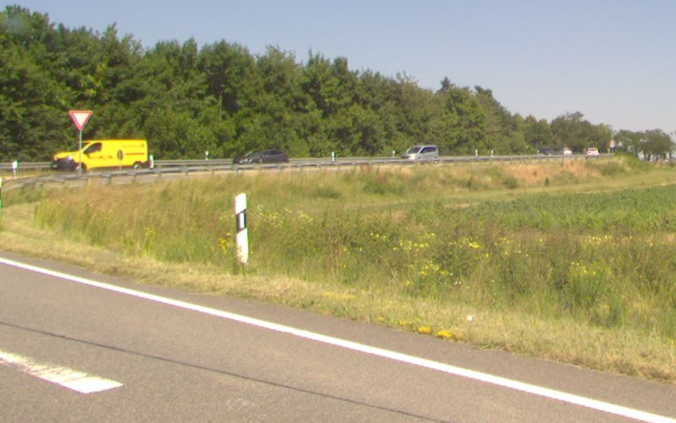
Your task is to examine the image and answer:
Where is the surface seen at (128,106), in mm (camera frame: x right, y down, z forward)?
(-14409, -7295, 59361)

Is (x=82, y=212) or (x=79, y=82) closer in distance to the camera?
(x=82, y=212)

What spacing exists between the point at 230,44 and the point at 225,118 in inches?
239

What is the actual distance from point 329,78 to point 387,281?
65.1m

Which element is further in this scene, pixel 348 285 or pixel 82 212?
pixel 82 212

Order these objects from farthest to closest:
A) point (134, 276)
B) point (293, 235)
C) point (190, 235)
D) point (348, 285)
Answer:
1. point (293, 235)
2. point (190, 235)
3. point (348, 285)
4. point (134, 276)

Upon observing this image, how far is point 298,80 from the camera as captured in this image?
7371 cm

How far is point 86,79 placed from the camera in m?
57.8

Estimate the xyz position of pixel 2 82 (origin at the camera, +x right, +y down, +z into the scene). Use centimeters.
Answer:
(-2031, -785, 5349)

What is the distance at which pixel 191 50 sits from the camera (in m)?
66.4

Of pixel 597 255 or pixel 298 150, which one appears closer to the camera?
pixel 597 255

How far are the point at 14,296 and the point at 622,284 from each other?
691 cm

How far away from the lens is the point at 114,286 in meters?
9.85

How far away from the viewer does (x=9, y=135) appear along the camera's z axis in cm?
5374

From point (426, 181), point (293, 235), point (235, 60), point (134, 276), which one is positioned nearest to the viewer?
point (134, 276)

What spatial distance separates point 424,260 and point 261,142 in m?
56.5

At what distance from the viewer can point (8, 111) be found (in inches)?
2094

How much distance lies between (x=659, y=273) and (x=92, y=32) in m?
57.4

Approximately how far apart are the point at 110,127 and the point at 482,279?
50.7 m

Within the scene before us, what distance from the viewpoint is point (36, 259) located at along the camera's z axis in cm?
1270

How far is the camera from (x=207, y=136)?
62.5 meters

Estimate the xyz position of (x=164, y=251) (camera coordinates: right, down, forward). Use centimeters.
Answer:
(-282, 60, 1421)

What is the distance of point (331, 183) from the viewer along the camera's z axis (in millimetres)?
47264
